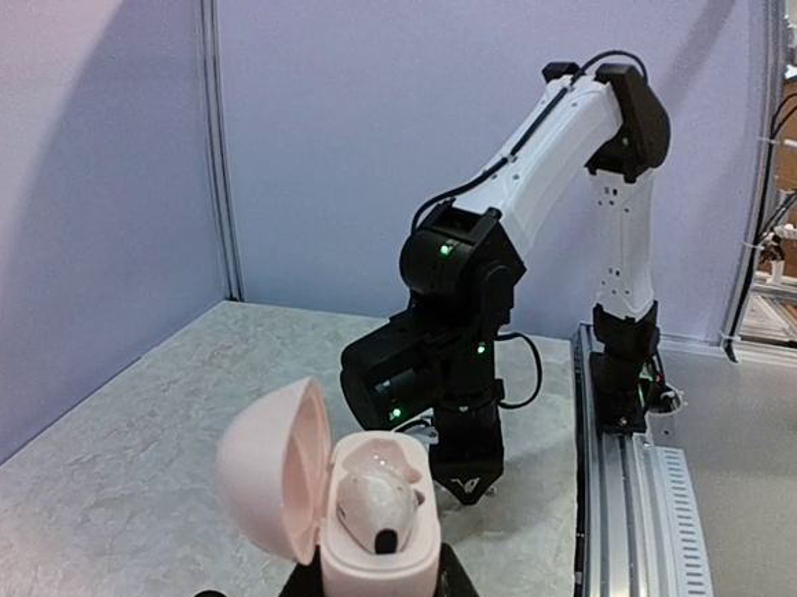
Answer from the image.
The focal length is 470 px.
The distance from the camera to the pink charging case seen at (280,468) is 6.9 cm.
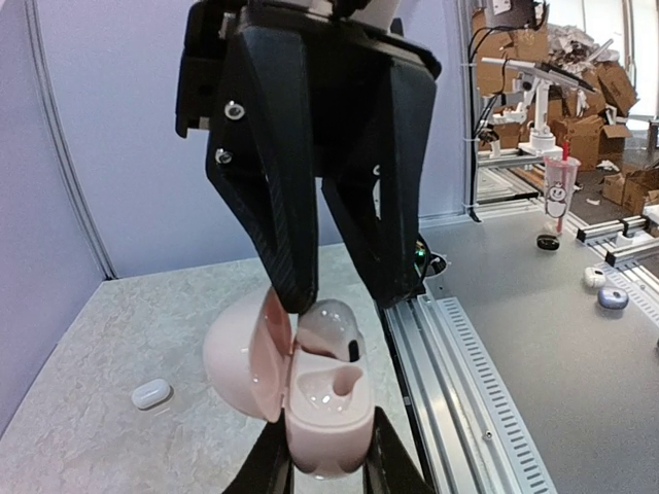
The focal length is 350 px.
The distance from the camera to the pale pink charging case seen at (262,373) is 7.3 cm.
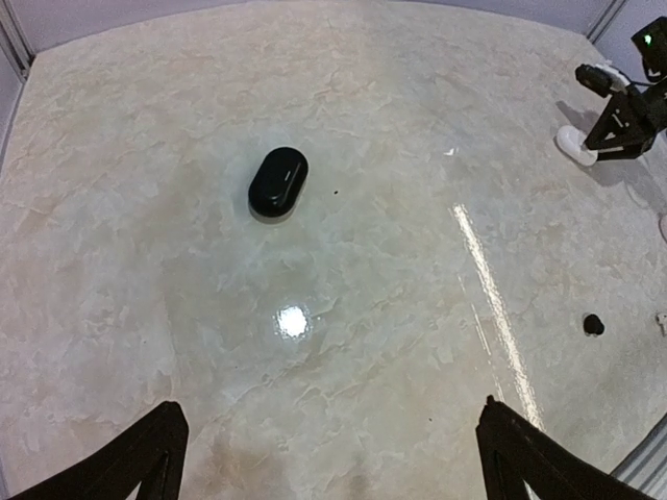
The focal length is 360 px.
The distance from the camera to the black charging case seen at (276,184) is 28.0 cm.
